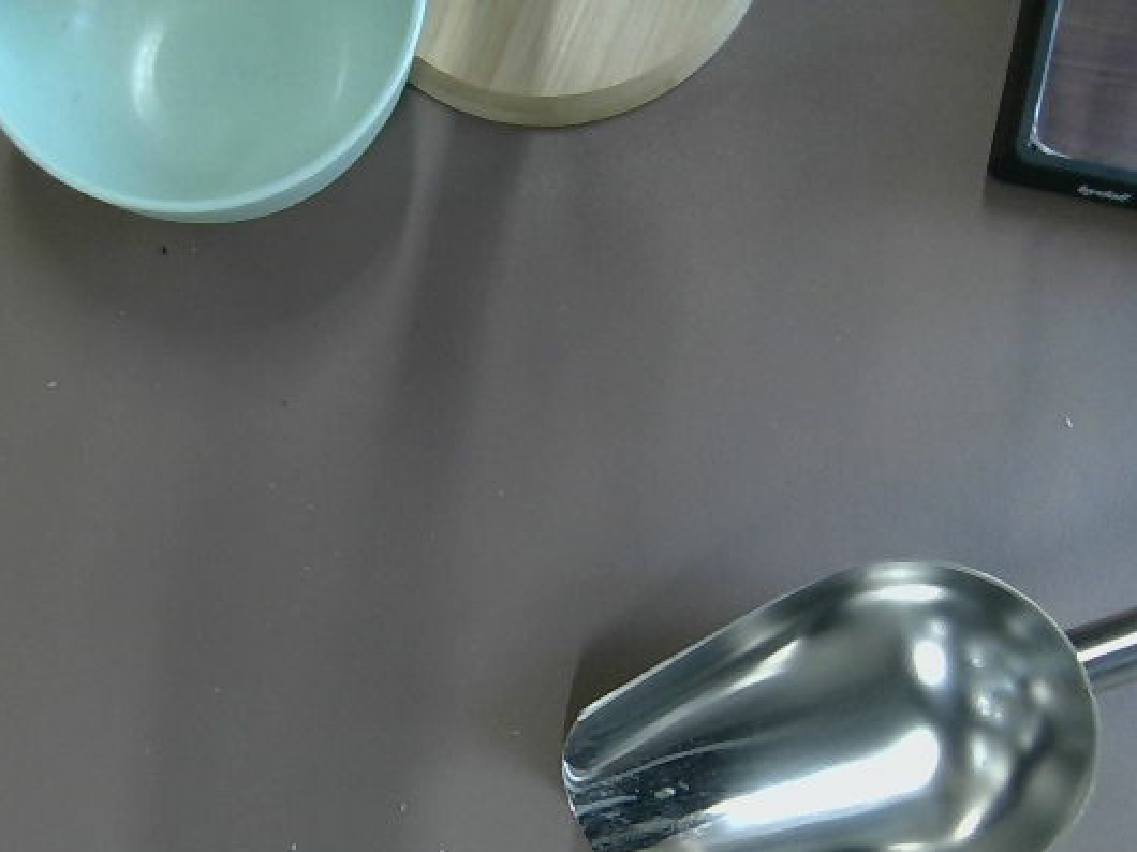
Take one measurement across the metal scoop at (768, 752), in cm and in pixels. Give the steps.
True span ≈ 15.2 cm
Opposite edges: (565, 781), (1094, 706)
Span in pixels = √((1094 - 565)² + (781 - 706)²) = 534 px
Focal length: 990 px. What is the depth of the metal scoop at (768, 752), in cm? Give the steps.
Distance = focal length · true span / span in pixels = 990 · 15.2 / 534 = 28.2 cm
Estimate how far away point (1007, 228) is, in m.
0.32
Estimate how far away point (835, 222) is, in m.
0.33
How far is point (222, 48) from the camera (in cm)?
32.7
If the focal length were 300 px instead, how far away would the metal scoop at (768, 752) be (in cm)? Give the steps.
Distance = focal length · true span / span in pixels = 300 · 15.2 / 534 = 8.5 cm
